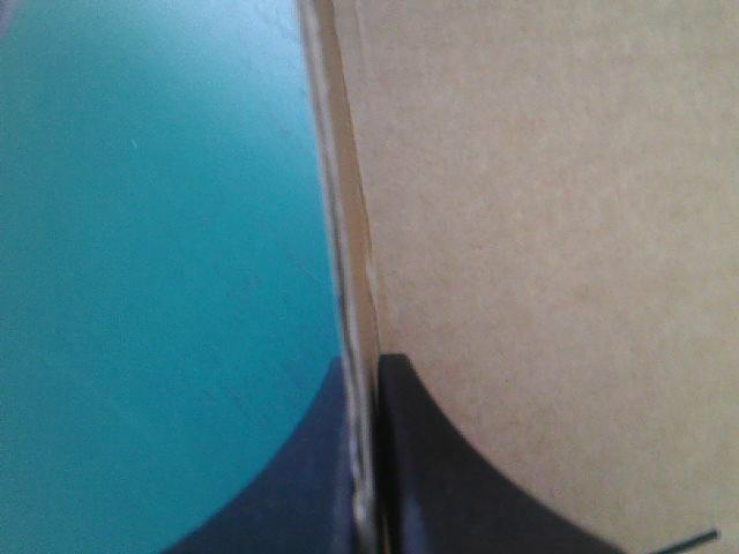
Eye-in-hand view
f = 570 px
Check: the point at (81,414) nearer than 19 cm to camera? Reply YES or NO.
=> NO
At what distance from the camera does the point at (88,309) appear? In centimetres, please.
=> 39.3 cm
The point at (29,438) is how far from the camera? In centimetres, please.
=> 41.8 cm
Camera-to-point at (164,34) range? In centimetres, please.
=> 37.2 cm
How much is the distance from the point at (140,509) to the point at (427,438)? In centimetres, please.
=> 35.9 cm
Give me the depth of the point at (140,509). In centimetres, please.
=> 37.5 cm
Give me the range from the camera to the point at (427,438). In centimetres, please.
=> 8.4 cm
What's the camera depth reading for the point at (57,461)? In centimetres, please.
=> 40.6 cm
